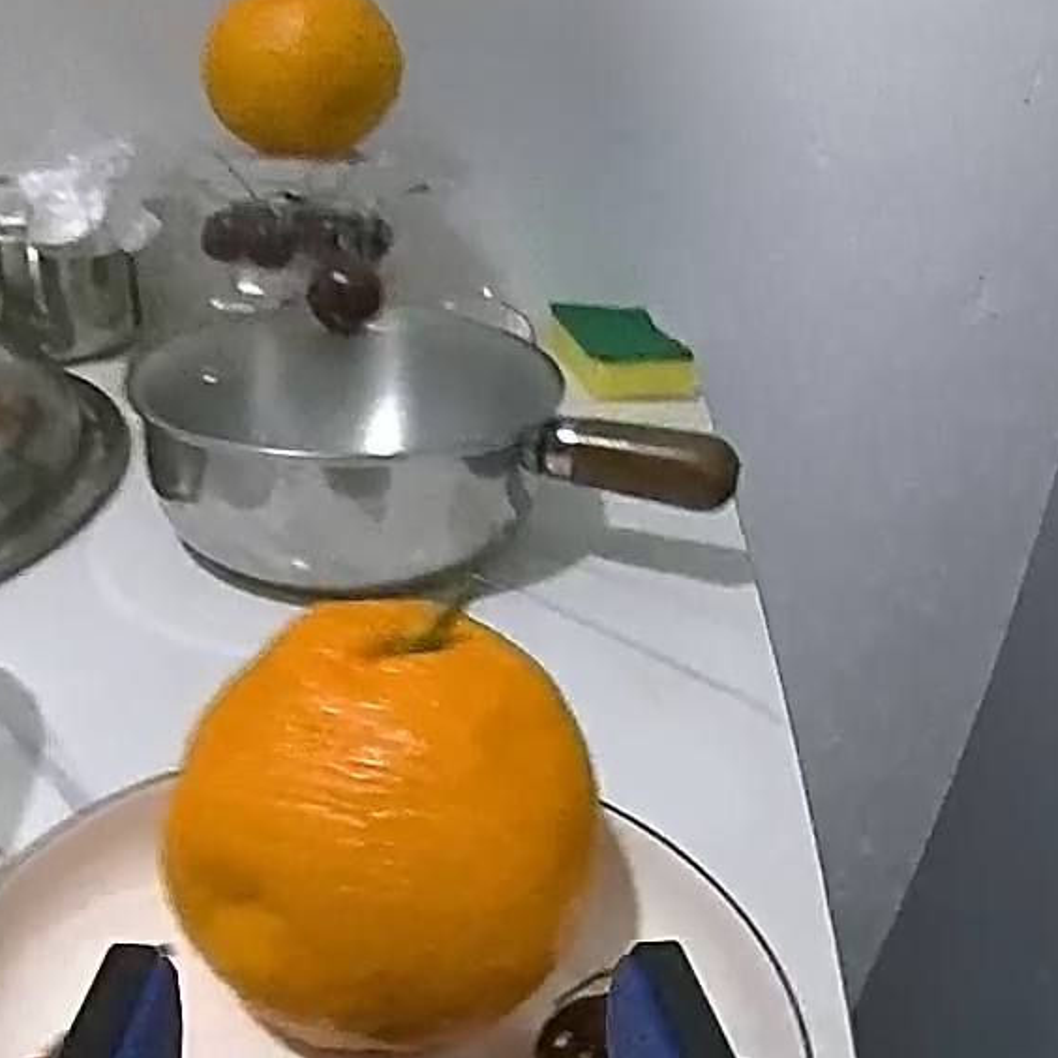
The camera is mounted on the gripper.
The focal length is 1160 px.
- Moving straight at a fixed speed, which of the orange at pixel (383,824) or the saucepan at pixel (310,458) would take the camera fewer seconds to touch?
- the orange
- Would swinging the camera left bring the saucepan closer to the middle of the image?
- yes
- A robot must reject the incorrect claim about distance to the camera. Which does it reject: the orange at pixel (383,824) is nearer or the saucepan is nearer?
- the saucepan is nearer
